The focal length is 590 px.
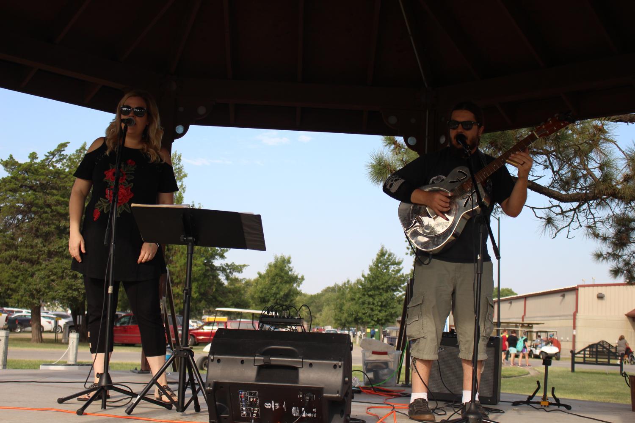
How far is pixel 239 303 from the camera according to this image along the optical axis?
4172 centimetres

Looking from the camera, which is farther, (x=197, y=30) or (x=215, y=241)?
(x=197, y=30)

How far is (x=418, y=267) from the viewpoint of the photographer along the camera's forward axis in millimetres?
3723

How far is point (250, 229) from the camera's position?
322cm

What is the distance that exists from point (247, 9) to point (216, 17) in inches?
14.1

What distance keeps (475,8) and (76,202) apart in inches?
154

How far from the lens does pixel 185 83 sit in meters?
5.99

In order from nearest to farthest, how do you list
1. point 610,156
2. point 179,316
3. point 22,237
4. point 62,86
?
point 62,86
point 610,156
point 22,237
point 179,316

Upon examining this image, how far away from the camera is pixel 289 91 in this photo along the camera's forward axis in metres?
6.04

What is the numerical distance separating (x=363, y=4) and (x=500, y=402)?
12.5 ft

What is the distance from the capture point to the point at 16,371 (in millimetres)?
5480

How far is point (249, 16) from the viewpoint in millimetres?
5750

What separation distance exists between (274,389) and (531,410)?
241cm

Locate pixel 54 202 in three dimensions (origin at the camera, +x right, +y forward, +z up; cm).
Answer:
(-1142, 2580, 39)

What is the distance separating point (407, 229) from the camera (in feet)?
12.7

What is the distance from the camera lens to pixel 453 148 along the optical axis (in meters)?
3.79

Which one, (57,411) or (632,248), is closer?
(57,411)

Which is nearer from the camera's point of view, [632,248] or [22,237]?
[632,248]

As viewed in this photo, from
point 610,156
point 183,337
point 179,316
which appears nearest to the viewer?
point 183,337

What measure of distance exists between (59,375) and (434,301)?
11.5 ft

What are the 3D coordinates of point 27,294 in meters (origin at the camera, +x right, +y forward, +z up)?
(-11.98, 24.55, -3.43)

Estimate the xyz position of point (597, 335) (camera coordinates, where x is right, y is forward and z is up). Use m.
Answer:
(19.70, 41.81, -8.71)

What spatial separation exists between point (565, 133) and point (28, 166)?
23826 millimetres
